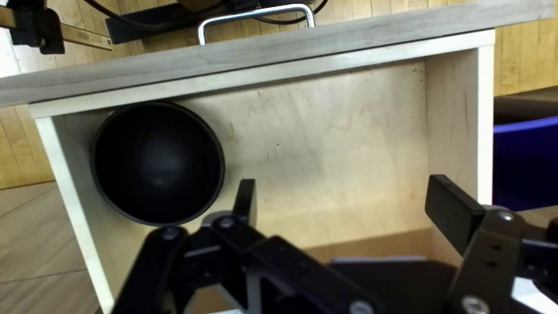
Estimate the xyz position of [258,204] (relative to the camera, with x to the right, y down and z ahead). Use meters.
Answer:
(-0.027, 0.060, 0.373)

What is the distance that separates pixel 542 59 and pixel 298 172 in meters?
1.121

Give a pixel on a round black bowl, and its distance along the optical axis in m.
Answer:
(159, 162), 0.342 m

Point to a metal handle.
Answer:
(257, 13)

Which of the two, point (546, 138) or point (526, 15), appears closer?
point (526, 15)

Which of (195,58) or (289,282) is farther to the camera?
(195,58)

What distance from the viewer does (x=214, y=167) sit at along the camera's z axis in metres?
0.305

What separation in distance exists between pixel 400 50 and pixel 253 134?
173 mm

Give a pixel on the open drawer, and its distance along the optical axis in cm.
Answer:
(340, 152), 36.1 cm

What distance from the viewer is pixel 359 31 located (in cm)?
22.6

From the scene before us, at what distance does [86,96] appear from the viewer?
247 mm

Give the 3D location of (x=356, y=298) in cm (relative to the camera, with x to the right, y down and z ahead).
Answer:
(1.6, 3.2, 7.1)

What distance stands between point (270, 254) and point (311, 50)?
0.570 ft

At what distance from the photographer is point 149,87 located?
0.247 meters

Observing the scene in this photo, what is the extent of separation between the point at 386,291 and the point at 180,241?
0.064 meters

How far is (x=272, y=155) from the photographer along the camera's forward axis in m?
0.359

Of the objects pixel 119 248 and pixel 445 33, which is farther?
pixel 119 248

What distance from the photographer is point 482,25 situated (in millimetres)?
231

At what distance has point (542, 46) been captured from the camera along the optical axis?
1.029 m

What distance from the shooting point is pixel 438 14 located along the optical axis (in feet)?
0.740
